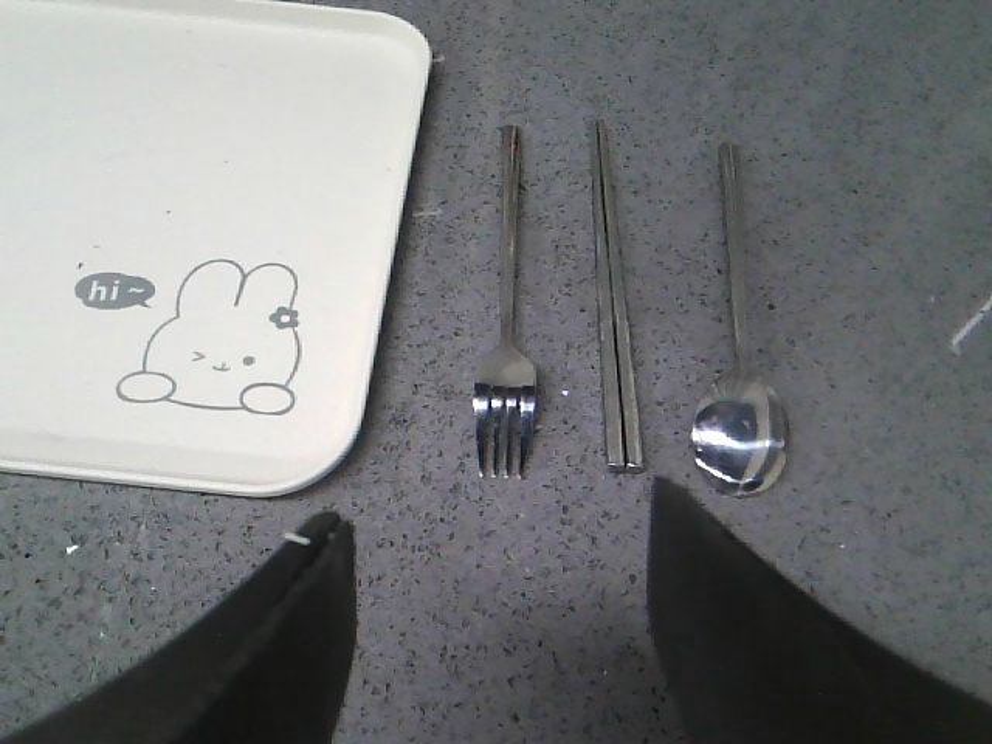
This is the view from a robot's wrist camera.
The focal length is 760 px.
Input: I need to line up with the spoon. How far sideways? In mm, please.
Output: right: 94 mm
Input: For this image, determine the depth of the fork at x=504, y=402. In mm, please.
Output: 301 mm
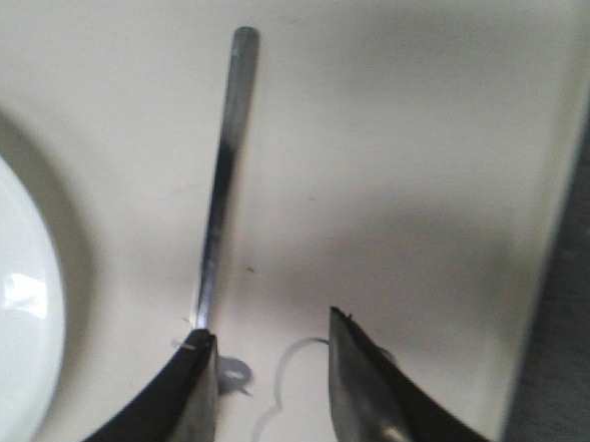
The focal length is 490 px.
Input: I need to line up with the round white plate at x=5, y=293. How far sideways? In mm, please.
Output: left: 103 mm
Input: For this image, determine the depth of the round white plate. In mm, please.
Output: 190 mm
